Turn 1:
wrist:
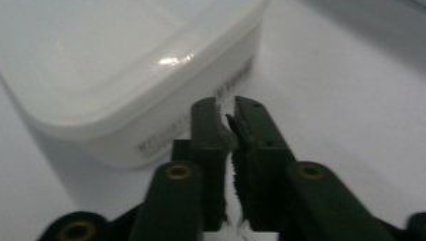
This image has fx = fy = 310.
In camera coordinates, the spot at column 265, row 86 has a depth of 17.3 centimetres.
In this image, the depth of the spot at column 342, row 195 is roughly 6.4 centimetres.
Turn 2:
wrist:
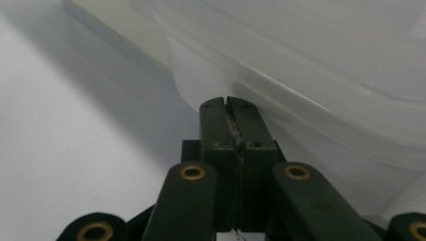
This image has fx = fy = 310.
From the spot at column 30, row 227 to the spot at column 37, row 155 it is 4.0 centimetres.
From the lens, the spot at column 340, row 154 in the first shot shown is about 15.3 centimetres away.
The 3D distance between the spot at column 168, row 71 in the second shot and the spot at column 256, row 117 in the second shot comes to 10.2 centimetres.
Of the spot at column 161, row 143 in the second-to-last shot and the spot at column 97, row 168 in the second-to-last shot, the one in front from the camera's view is the spot at column 161, row 143 in the second-to-last shot.
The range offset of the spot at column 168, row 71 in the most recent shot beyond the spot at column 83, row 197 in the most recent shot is 3.1 centimetres.
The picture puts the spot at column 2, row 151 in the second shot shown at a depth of 17.0 centimetres.
